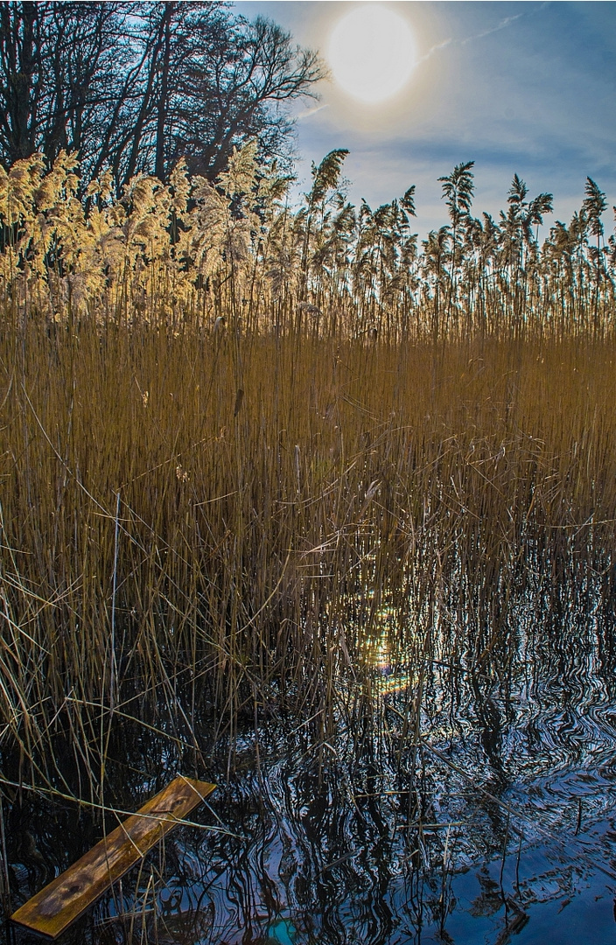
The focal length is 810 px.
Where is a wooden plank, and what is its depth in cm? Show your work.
Location: (108, 858)
Opposite edges: (30, 928), (203, 780)
Span in pixels = √((203 − 30)² + (928 − 780)²) = 228 px
Real span ≈ 70.0 cm
Depth = focal length × real span / span in pixels = 810 × 70.0 / 228 = 248.7 cm
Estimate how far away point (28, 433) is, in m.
3.20
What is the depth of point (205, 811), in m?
2.76
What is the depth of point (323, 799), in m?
2.85
